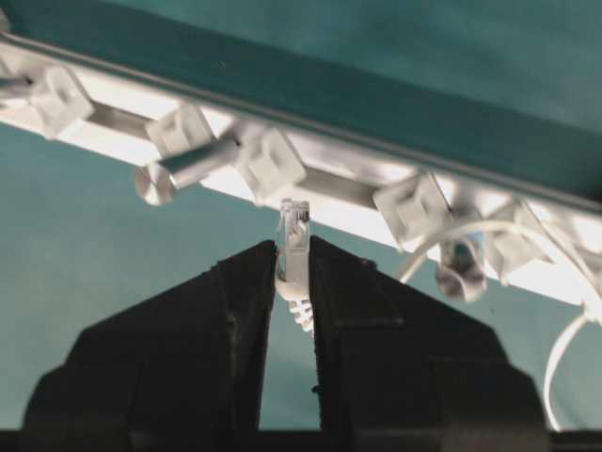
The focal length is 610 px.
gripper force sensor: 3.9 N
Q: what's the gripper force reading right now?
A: The gripper force reads 3.9 N.
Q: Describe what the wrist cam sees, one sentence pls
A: A dark two-fingered gripper is holding a small whitish part in front of a metal rail fitted with pale square blocks and shiny metal pins, against a teal background.
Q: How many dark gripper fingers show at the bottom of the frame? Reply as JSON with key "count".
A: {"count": 2}
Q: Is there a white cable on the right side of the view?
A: Yes, a white cable curves through the right side.
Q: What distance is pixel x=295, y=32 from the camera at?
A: About 22.4cm from the camera.
